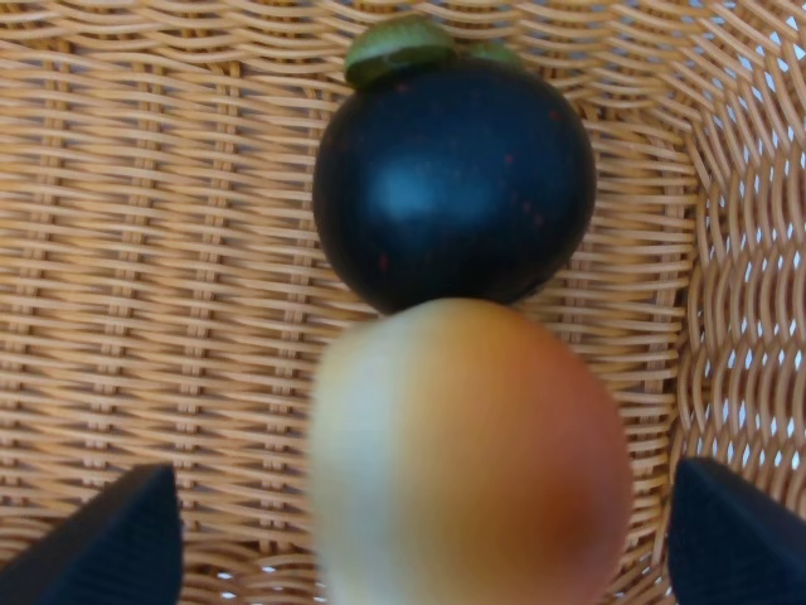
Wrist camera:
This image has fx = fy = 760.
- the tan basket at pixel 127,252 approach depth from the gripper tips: 4.0 in.
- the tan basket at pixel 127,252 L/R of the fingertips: Left.
